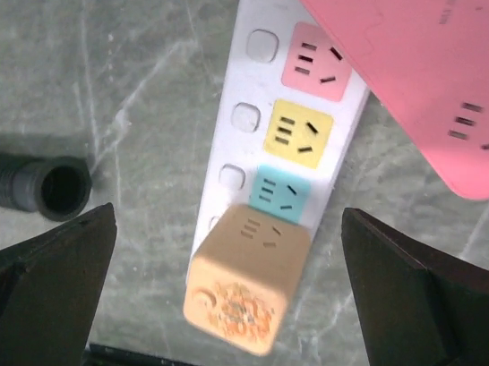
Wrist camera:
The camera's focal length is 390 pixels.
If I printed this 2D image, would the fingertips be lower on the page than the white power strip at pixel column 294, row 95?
yes
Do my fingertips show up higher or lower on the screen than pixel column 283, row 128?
lower
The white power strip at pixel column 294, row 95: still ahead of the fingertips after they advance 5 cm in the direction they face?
yes
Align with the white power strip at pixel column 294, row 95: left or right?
right
